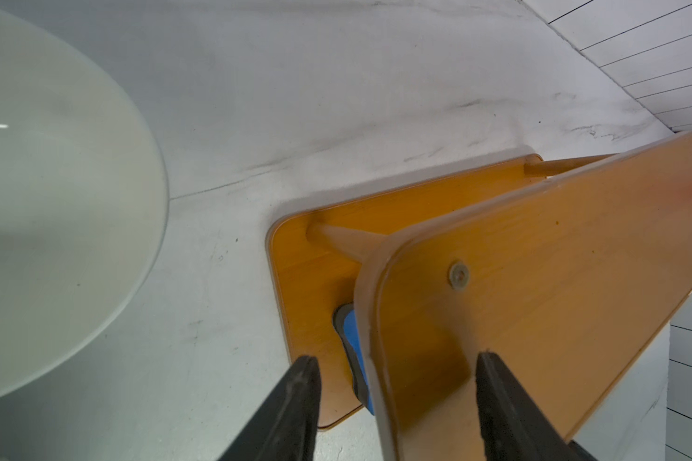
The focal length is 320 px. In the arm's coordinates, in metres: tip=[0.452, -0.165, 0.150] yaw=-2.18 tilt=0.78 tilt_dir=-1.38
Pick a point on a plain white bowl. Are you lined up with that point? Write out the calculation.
Plain white bowl: at (47, 179)
Spot straight below the gripper: (389, 366)
Error right in the image ≈ -0.104 m
Error up in the image ≈ 0.059 m
Image right, in the arm's axes = (cos(yaw), sin(yaw)) = (cos(-2.18), sin(-2.18)) = (-0.572, -0.820)
Image up, in the arm's axes = (-sin(yaw), cos(yaw)) = (0.820, -0.572)
Move = error right * image right + error up * image up = -0.104 * (-0.572, -0.820) + 0.059 * (0.820, -0.572) = (0.108, 0.052) m
Target = tip + move = (0.452, -0.165) + (0.108, 0.052) = (0.560, -0.113) m
Length of the move = sqrt(0.108^2 + 0.052^2) = 0.120 m
Lined up (within 0.02 m)? 0.120 >= 0.02, so no
